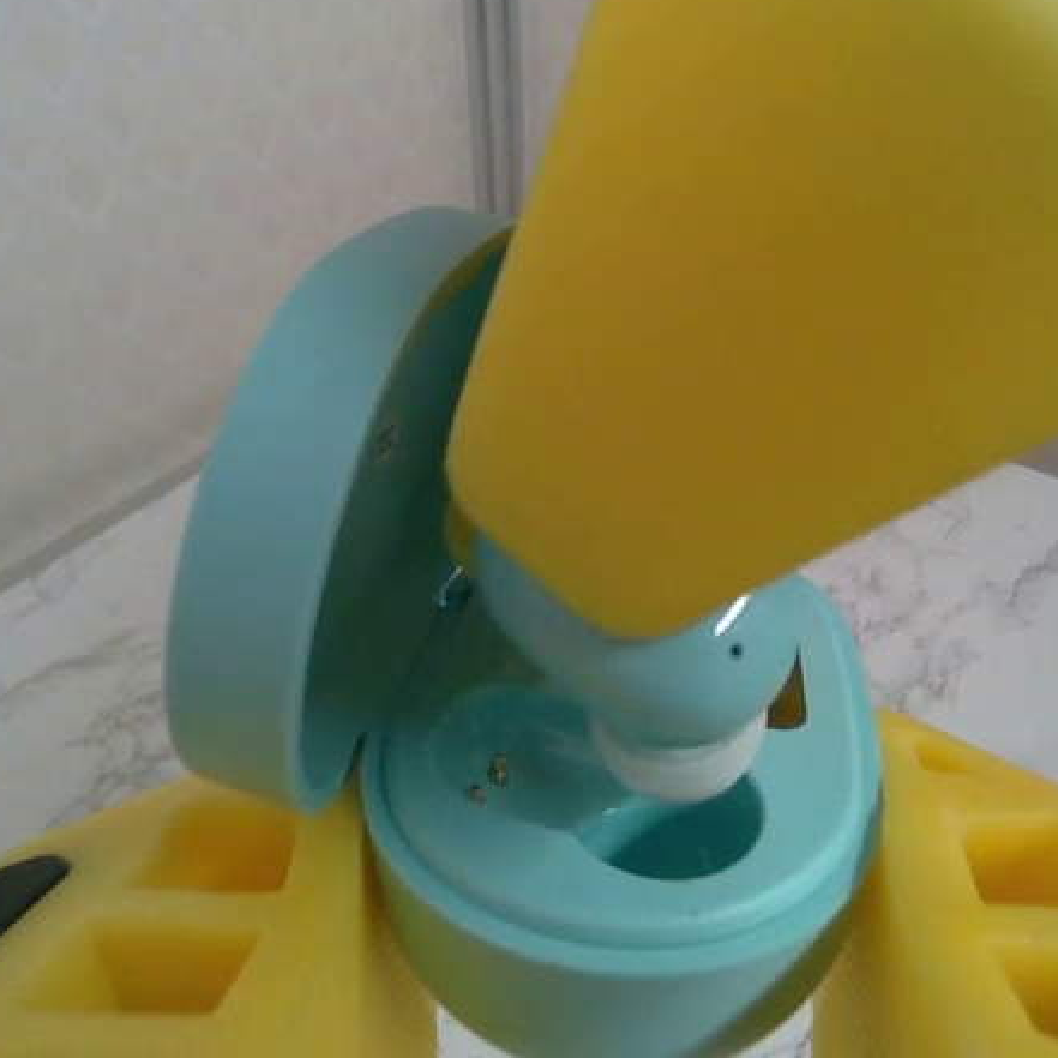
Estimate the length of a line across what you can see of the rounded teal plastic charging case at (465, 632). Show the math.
Physical size: about 5.5 cm
Edge pixels: (243, 374), (791, 1011)
Size in pixels = sqrt((791 - 243)^2 + (1011 - 374)^2) = 840 px
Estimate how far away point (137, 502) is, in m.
0.629
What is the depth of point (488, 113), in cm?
83.2
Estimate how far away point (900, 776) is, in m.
0.072
